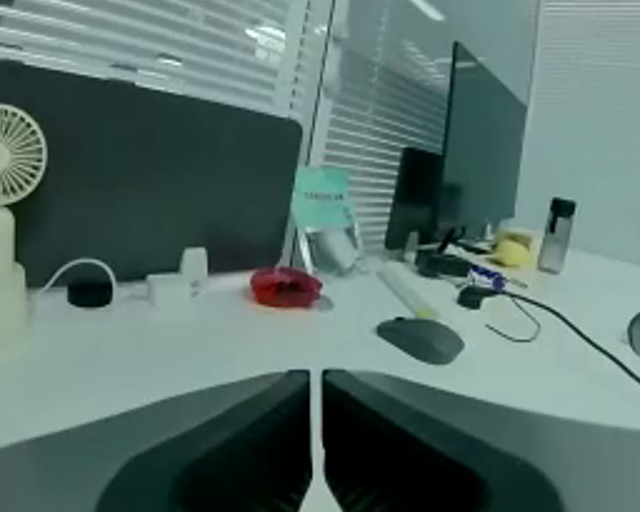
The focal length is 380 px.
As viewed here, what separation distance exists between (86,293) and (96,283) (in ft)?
0.07

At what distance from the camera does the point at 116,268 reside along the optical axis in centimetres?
42.5

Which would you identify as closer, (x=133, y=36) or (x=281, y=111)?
(x=133, y=36)

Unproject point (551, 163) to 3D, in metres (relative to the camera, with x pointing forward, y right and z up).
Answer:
(1.460, 1.008, 0.374)

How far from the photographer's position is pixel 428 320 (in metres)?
0.47

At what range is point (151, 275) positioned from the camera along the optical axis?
45.2 centimetres

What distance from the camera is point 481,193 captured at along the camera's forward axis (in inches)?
34.14

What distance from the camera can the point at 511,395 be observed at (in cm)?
38.1

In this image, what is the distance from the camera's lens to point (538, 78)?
1429 millimetres

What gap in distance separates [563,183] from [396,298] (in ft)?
4.24

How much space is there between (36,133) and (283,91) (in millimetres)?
403

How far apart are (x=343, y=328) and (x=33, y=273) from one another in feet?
1.21

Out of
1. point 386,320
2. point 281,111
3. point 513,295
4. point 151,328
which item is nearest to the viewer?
point 151,328

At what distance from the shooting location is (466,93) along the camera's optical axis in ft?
2.23

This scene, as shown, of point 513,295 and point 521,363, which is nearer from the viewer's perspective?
point 521,363

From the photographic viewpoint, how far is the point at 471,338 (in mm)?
506

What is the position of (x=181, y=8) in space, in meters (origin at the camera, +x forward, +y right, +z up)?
(0.422, -0.189, 0.329)

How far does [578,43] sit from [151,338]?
187.2 cm

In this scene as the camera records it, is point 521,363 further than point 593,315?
No

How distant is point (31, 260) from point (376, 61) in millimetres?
686

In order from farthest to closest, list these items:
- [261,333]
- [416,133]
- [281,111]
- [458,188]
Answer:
[416,133] > [458,188] > [281,111] > [261,333]

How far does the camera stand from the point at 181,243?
18.72 inches

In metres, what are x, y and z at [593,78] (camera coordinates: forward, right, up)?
(1.282, 1.172, 0.710)
